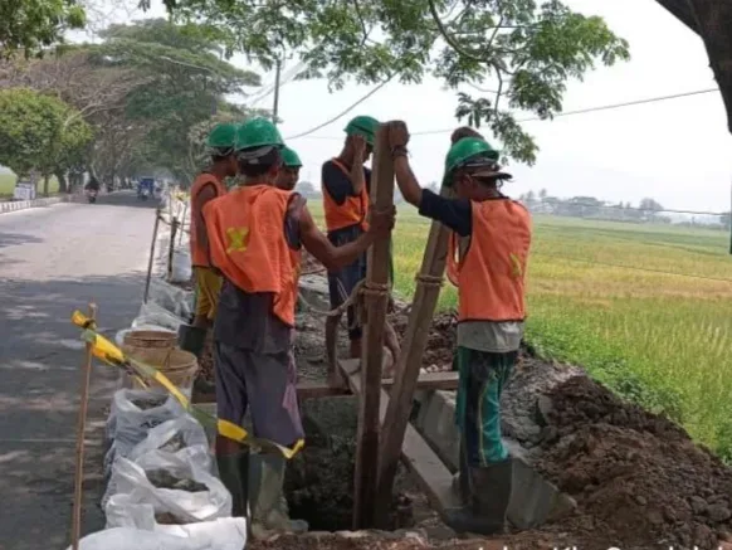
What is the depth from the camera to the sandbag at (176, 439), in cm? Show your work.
Opposite edges: (126, 456), (216, 468)
Real size across the line of sight ≈ 41.7 cm
Size in pixels = √((216 - 126)² + (468 - 456)²) = 91 px
Focal length ≈ 880 px
Distance from the camera = focal length · real size / size in pixels = 880 · 41.7 / 91 = 403.3 cm
